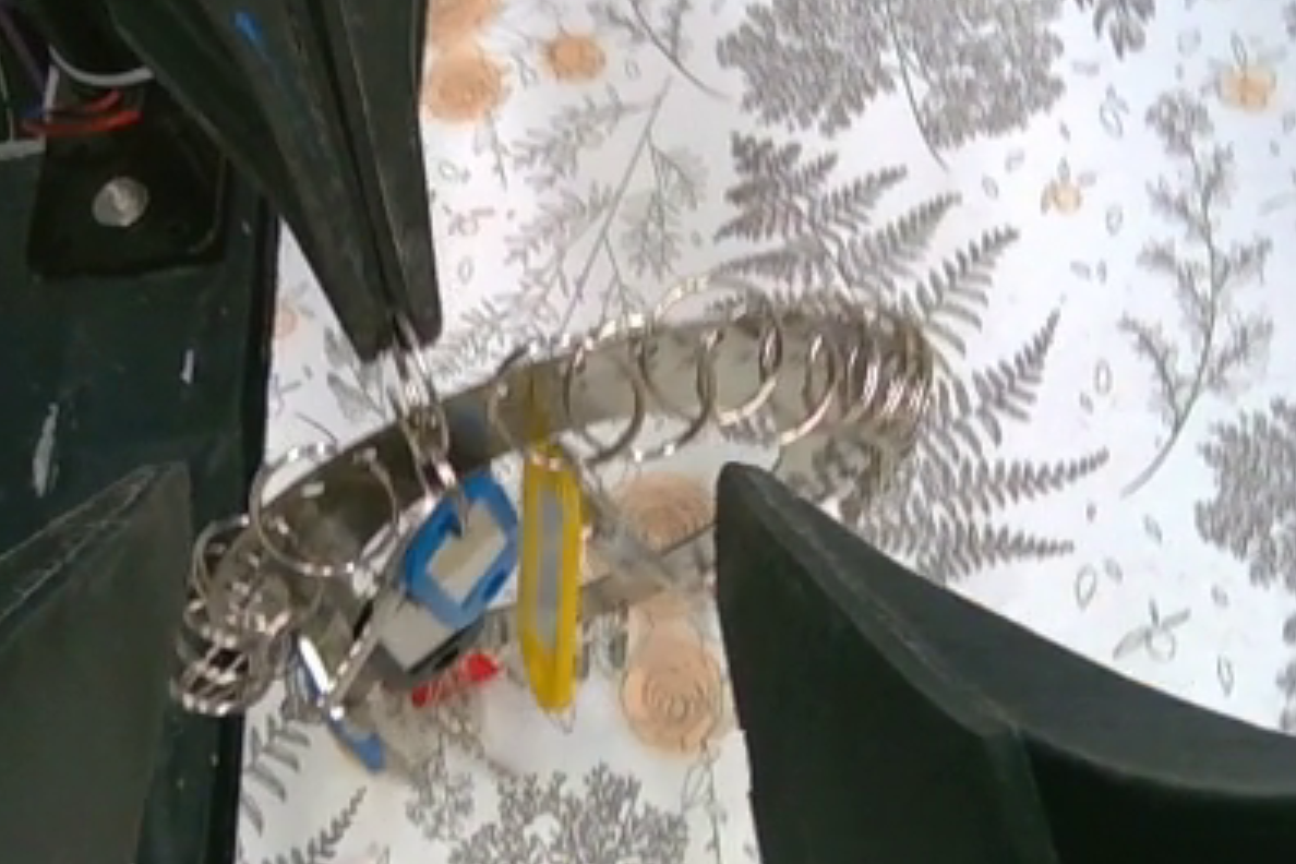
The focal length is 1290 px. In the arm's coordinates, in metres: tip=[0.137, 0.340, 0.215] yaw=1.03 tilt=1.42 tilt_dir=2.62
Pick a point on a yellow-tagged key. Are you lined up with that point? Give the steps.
Yellow-tagged key: pixel (548, 561)
Spot straight below the gripper: (610, 820)
Offset right in the image ~ 0.005 m, ignoring height (the point only appears left of the landing spot because of the viewpoint)
Offset up in the image ~ 0.010 m
Image right, in the arm's axes = (cos(yaw), sin(yaw)) = (cos(1.03), sin(1.03)) = (0.515, 0.857)
Image up, in the arm's axes = (-sin(yaw), cos(yaw)) = (-0.857, 0.515)
Move = offset right * image right + offset up * image up = 0.005 * (0.515, 0.857) + 0.010 * (-0.857, 0.515) = (-0.006, 0.009) m
New position = tip + move = (0.137, 0.340) + (-0.006, 0.009) = (0.131, 0.349) m
Length of the move = sqrt((-0.006)**2 + 0.009**2) = 0.011 m
Lined up (within 0.02 m)? 0.011 < 0.02, so yes
